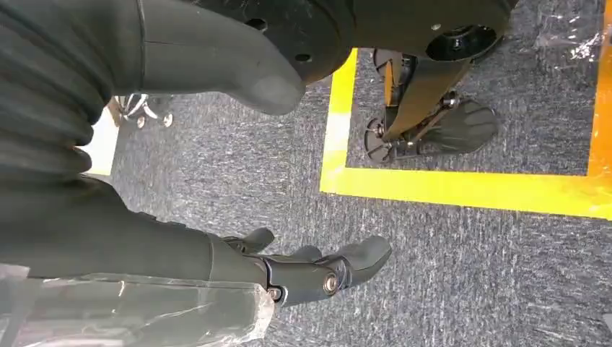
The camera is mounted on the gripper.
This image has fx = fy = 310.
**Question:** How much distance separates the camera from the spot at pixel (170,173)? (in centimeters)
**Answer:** ~100.3 cm

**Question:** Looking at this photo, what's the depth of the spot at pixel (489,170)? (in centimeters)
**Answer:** ~50.7 cm

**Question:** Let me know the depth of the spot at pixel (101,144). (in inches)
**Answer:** ~48.1 in

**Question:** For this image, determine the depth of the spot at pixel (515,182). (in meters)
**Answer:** ~0.486 m

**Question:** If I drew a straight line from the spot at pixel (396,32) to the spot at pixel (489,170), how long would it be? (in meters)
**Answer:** ~0.395 m

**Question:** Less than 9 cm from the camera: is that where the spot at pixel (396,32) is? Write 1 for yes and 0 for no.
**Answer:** 0

